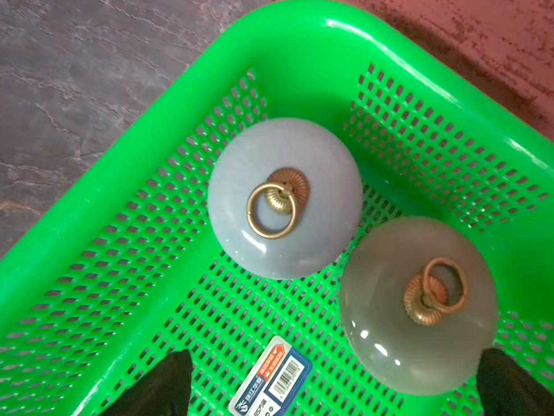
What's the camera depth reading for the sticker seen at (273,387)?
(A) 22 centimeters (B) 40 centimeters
A
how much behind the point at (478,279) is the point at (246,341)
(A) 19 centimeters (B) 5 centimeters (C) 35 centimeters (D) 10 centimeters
D
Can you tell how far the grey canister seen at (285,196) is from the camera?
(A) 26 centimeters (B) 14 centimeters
B
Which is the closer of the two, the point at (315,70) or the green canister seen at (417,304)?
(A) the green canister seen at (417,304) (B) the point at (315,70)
A
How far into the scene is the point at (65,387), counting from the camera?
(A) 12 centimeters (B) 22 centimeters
B
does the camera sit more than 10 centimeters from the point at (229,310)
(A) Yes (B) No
A
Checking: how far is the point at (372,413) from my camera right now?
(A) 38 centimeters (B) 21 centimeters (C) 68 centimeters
B
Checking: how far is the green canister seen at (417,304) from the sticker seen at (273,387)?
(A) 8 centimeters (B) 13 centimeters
B
